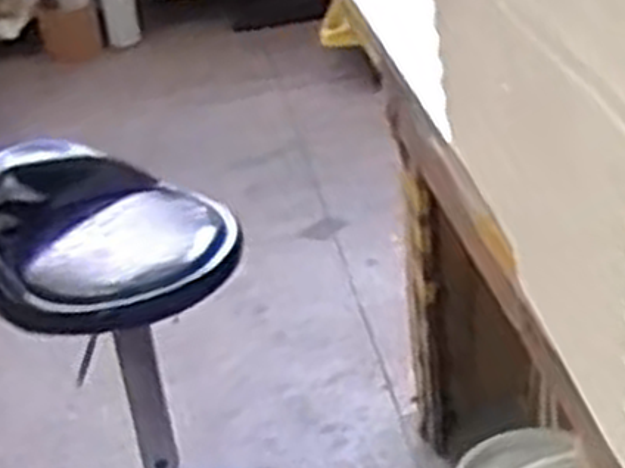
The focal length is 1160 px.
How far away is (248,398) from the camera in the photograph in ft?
7.485

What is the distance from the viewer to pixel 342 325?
2.445m

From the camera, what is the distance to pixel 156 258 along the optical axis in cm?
161.6

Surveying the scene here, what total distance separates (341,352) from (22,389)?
2.104 ft

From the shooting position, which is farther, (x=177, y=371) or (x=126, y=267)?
(x=177, y=371)

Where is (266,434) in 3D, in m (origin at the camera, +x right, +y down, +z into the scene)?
(-0.086, 0.372, 2.131)

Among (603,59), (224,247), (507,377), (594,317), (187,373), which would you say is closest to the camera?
(603,59)

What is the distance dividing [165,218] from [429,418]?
0.653 meters

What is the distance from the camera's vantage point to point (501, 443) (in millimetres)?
1650

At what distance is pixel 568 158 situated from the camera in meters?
1.029

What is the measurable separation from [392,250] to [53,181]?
113.0 cm

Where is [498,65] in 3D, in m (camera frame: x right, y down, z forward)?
(0.163, -0.147, 1.027)

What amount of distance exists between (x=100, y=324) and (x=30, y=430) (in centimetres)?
79.5

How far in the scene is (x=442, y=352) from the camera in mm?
1984

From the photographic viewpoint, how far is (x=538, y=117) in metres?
1.037

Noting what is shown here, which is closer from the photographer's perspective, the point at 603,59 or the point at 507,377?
the point at 603,59

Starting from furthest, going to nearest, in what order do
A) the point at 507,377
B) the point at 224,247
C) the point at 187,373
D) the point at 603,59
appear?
1. the point at 187,373
2. the point at 507,377
3. the point at 224,247
4. the point at 603,59

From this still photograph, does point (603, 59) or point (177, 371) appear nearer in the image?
point (603, 59)

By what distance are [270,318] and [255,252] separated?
29.0 cm

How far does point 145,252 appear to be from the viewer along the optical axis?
163.1 cm

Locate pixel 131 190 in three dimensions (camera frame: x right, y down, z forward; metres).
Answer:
(-0.264, -0.063, 1.700)

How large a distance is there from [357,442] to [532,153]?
3.649 ft

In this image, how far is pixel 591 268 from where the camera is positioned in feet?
3.432
